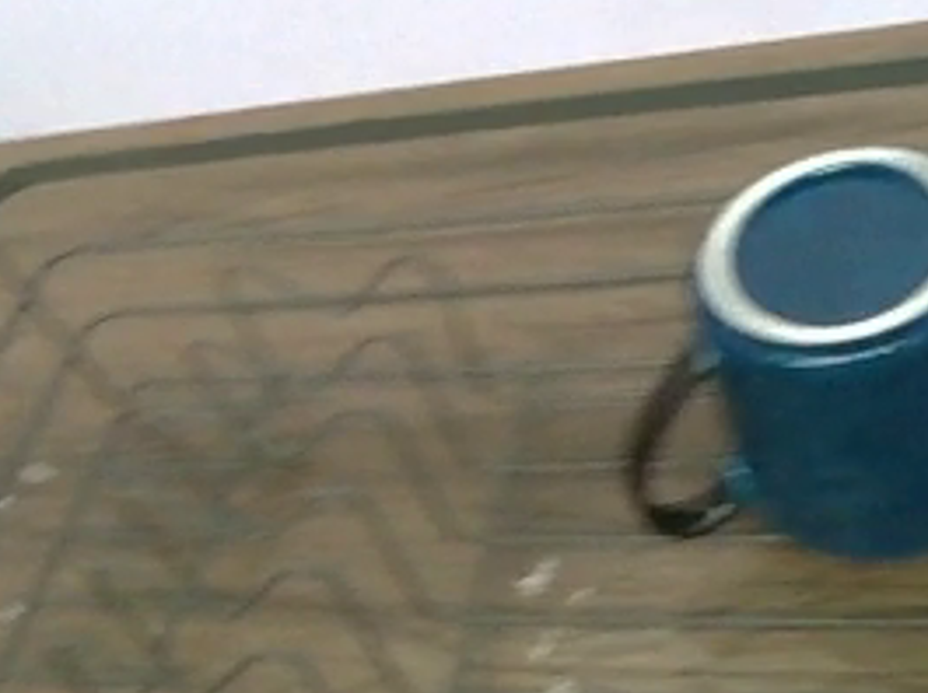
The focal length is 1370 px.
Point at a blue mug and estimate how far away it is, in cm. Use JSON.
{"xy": [852, 358], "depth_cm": 34.1}
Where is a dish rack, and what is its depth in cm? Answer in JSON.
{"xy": [523, 113], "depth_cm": 61.4}
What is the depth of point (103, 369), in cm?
59.7
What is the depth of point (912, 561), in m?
0.42
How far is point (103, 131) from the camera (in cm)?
72.3
